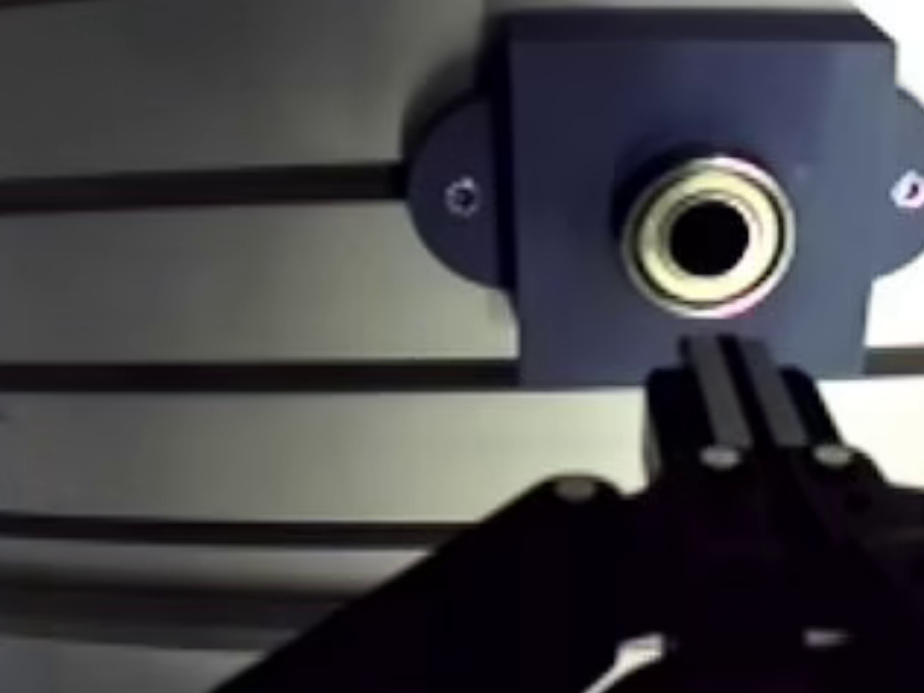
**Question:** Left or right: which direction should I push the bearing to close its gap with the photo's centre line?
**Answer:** Left.

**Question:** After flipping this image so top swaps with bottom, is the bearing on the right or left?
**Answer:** Right.

